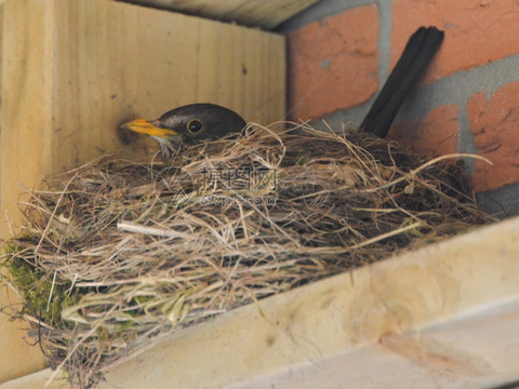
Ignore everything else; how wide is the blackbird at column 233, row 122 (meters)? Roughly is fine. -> Approx. 0.08 m.
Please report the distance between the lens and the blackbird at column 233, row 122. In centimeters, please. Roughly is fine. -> Approx. 93 cm.
